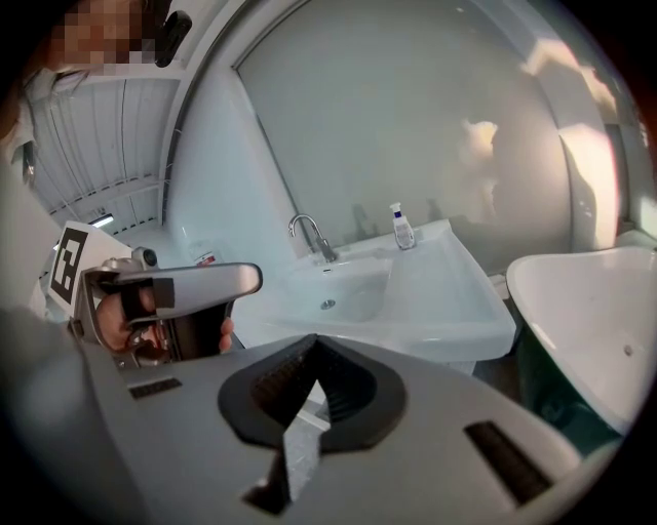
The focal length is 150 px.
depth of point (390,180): 62cm
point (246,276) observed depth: 11cm
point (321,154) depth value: 72cm
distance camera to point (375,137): 57cm
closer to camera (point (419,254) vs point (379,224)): point (419,254)
